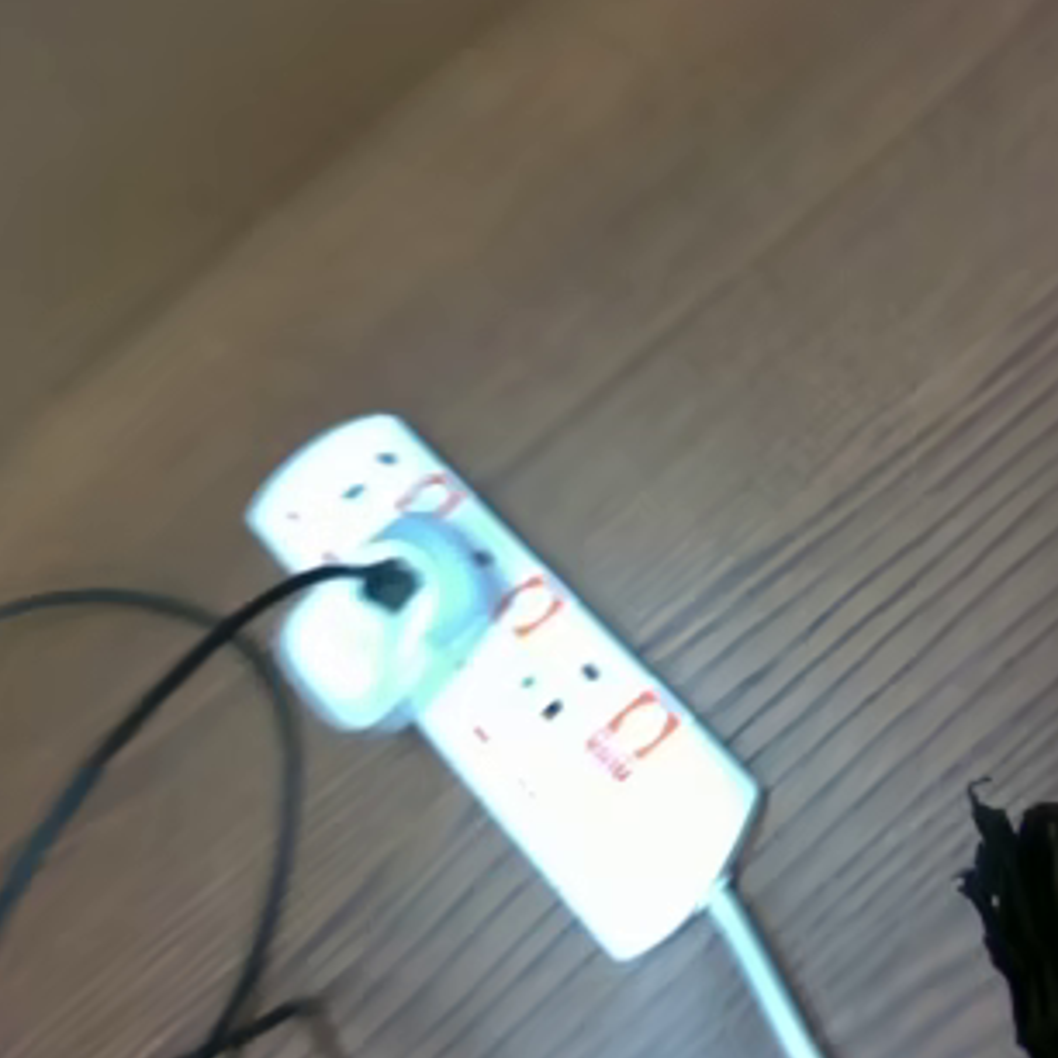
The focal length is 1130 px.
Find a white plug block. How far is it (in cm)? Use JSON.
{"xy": [599, 772], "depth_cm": 35.0}
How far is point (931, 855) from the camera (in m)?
0.336
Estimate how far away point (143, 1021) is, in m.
0.399
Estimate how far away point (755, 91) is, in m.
0.441
